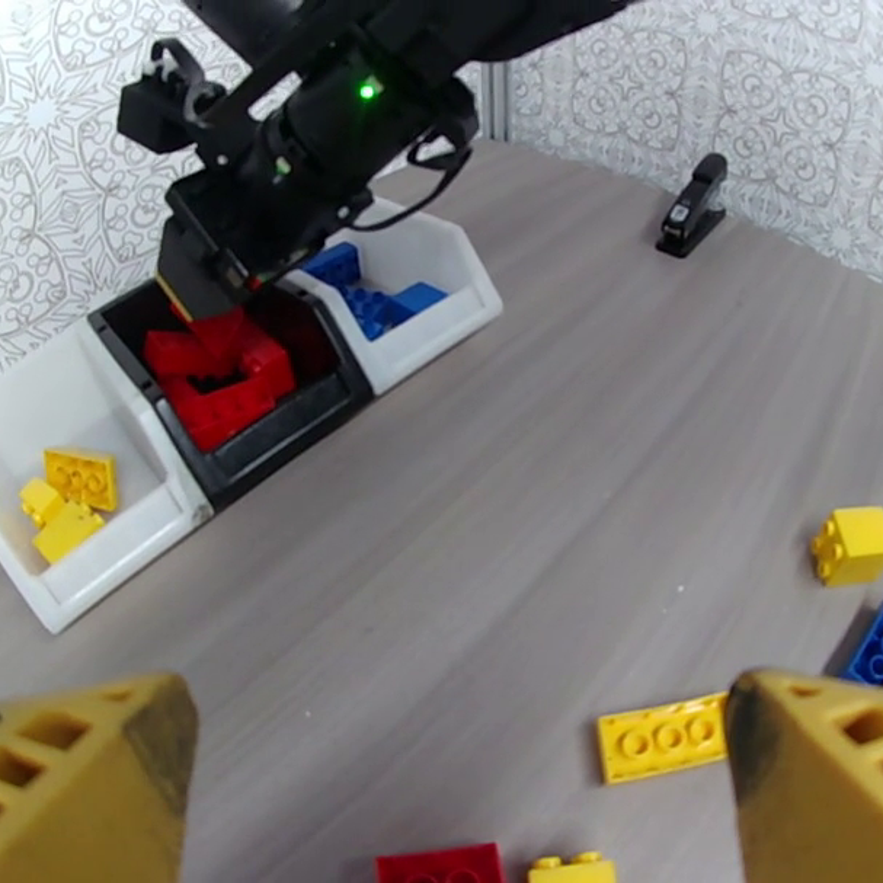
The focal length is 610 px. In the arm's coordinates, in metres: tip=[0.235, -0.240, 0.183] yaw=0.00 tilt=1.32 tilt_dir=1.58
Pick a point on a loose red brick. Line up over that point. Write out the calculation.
Loose red brick: at (438, 866)
Spot straight below the gripper: (471, 839)
Gap right in the image ~ -0.013 m
Gap up in the image ~ -0.011 m
Image right, in the arm's axes = (cos(yaw), sin(yaw)) = (cos(0.00), sin(0.00)) = (1.000, 0.000)
Image up, in the arm's axes = (-sin(yaw), cos(yaw)) = (0.000, 1.000)
Move = gap right * image right + gap up * image up = -0.013 * (1.000, 0.000) + (-0.011) * (0.000, 1.000) = (-0.013, -0.011) m
Target = tip + move = (0.235, -0.240) + (-0.013, -0.011) = (0.222, -0.251) m
Distance to move = sqrt((-0.013)**2 + (-0.011)**2) = 0.017 m
Lined up before moving (within 0.02 m)? 0.017 < 0.02, so yes
